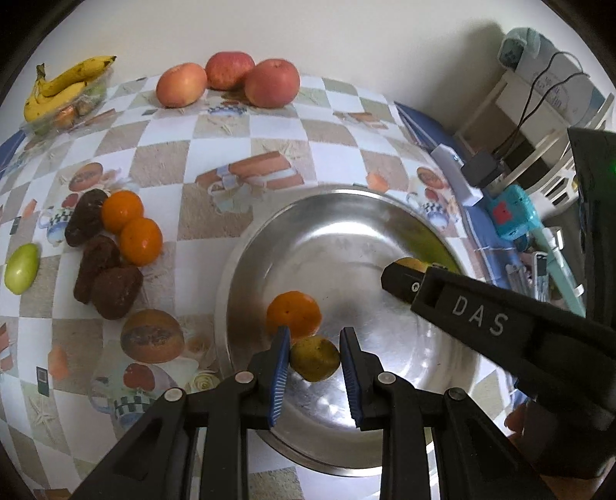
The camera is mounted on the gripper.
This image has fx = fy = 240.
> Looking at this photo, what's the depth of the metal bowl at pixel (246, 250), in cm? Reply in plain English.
Along the camera's viewing axis, the metal bowl at pixel (246, 250) is 15.0 centimeters out.
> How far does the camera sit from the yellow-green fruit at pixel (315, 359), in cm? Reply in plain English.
The yellow-green fruit at pixel (315, 359) sits 10.9 centimeters from the camera.
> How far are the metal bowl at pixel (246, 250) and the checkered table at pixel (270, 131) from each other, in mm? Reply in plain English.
The segment joining the metal bowl at pixel (246, 250) and the checkered table at pixel (270, 131) has a length of 171 millimeters.
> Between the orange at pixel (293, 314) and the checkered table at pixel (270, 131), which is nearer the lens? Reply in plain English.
Of the checkered table at pixel (270, 131) and the orange at pixel (293, 314), the one in front from the camera's view is the orange.
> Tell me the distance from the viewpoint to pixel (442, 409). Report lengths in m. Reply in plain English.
Pixel (442, 409) sits 0.063 meters from the camera.
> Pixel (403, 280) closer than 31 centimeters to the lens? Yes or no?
yes
